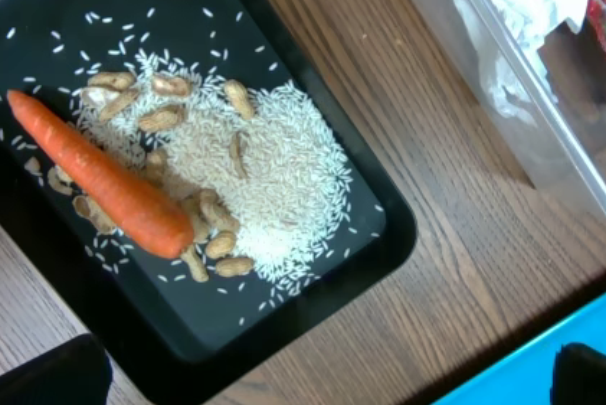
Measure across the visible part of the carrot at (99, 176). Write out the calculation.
Actual size ~ 13.1 cm
Edge pixels: (10, 103), (184, 247)
Size in pixels = sqrt((184 - 10)**2 + (247 - 103)**2) = 226 px
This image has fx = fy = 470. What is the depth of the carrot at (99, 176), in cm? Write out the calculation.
Depth = focal length * actual size / size in pixels = 470 * 13.1 / 226 = 27.2 cm
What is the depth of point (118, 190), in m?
0.263
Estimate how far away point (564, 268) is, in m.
0.320
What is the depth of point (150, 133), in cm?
28.3
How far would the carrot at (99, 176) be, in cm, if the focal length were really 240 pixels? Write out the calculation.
Depth = focal length * actual size / size in pixels = 240 * 13.1 / 226 = 13.9 cm
